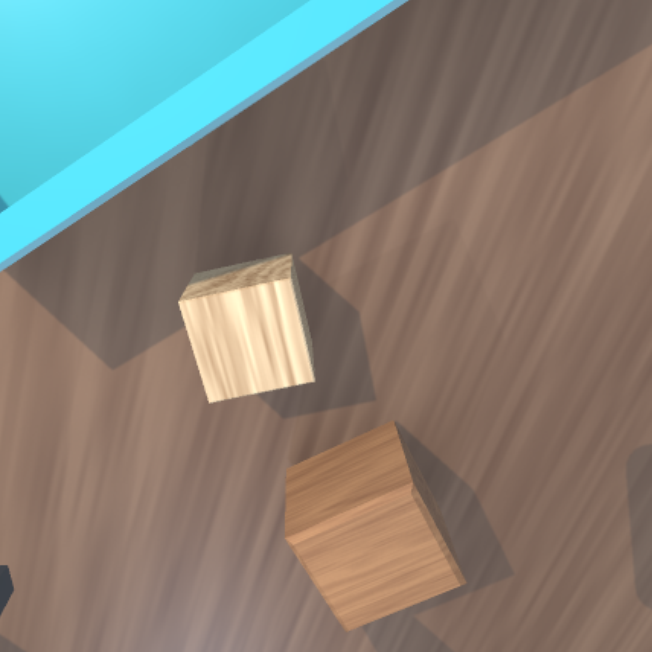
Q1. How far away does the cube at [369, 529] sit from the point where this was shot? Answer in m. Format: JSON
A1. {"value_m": 0.139}

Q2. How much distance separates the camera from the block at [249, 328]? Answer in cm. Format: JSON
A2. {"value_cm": 13.0}

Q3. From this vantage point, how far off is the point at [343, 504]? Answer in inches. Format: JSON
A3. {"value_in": 5.6}

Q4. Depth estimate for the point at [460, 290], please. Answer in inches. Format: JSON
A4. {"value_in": 6.1}

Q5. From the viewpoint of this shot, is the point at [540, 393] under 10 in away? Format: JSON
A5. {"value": true}

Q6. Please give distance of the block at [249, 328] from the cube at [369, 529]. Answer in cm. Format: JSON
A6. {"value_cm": 5.3}

